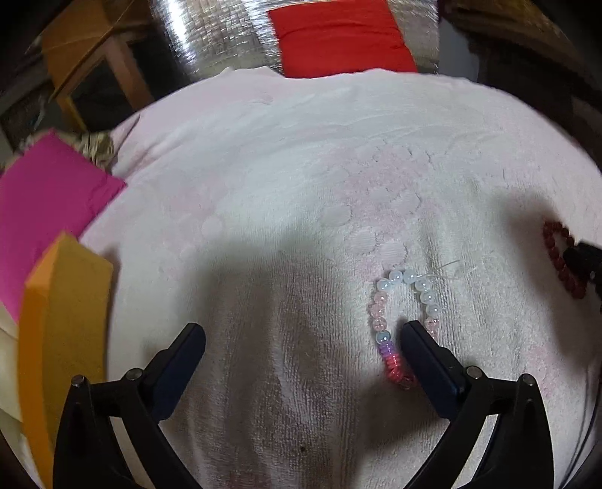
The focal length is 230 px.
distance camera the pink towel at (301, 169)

18.6cm.

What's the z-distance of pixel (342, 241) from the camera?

13.7cm.

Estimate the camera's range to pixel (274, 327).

11.9cm.

